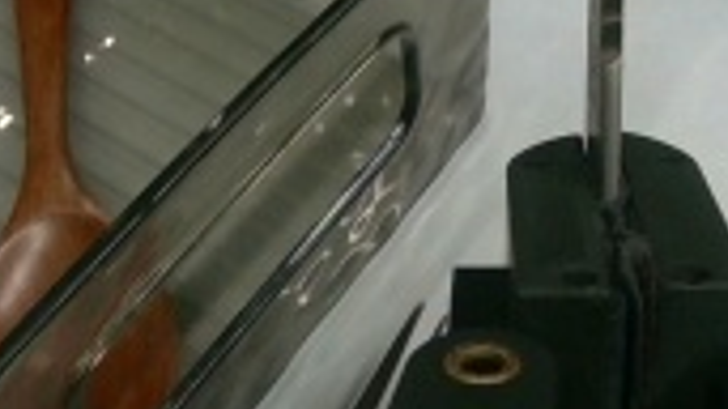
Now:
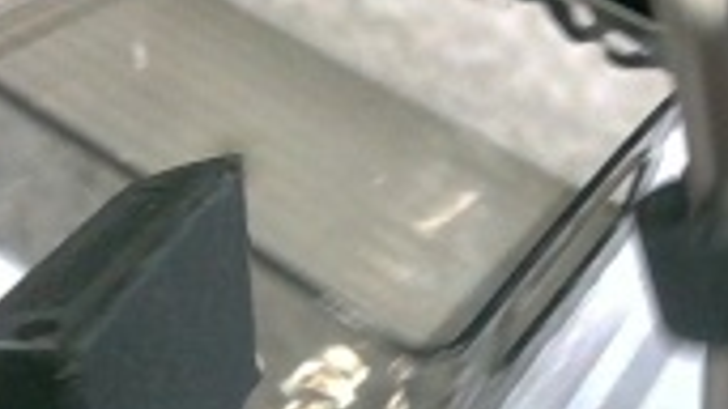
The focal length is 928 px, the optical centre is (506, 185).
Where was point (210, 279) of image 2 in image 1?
on the gripper
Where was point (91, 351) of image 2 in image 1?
on the gripper
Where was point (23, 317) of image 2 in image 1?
on the gripper
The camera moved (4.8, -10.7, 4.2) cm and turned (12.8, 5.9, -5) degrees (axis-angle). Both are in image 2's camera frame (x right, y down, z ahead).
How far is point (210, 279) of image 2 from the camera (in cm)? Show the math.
Match in image 1: it moves with the camera, so can't triangulate
Depth ≈ 8.7 cm
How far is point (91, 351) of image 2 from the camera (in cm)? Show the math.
Match in image 1: it moves with the camera, so can't triangulate
Depth ≈ 6.7 cm
